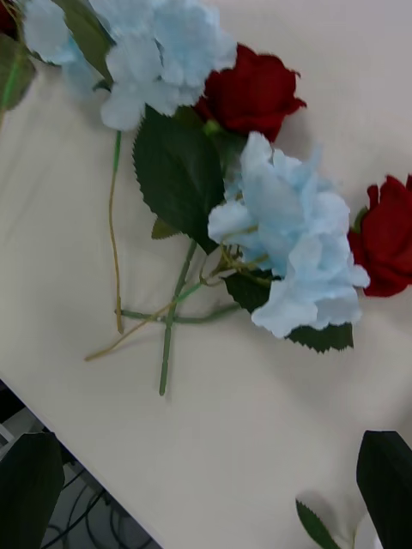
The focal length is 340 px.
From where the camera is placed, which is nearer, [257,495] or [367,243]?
[367,243]

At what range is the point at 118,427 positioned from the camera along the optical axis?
0.343m

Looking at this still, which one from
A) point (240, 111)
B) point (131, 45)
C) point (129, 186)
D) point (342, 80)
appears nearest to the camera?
point (131, 45)

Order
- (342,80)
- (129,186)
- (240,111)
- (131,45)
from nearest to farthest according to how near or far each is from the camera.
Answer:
(131,45) < (240,111) < (342,80) < (129,186)

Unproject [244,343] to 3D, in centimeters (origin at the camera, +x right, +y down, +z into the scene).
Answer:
(3.9, 6.2, 30.7)

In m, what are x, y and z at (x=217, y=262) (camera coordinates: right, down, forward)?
(0.015, -0.013, 0.318)

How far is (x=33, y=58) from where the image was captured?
397mm

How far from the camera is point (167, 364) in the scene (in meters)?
0.329

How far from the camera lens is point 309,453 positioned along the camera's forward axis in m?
0.286

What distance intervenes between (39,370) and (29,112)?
0.301 meters

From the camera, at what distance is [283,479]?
0.957 ft

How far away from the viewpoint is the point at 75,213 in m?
0.369

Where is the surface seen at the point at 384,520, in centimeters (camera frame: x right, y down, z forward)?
(4.5, 6.0, 8.2)

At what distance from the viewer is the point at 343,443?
0.279 m

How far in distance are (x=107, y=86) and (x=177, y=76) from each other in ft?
0.363

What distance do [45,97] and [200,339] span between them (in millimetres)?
331

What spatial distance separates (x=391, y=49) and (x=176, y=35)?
186 mm

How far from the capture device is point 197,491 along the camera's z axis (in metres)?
0.315

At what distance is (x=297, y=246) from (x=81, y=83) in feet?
0.948

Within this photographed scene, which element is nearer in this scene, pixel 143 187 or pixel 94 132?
pixel 143 187

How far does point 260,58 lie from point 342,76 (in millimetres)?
90

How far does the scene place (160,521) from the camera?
0.325 metres
